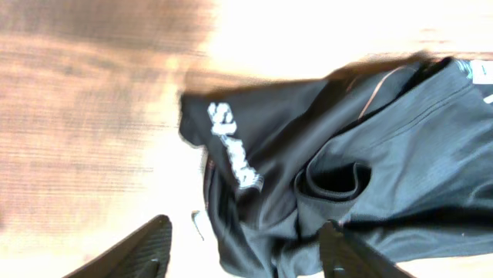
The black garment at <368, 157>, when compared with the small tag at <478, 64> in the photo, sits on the left.
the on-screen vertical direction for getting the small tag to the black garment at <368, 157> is down
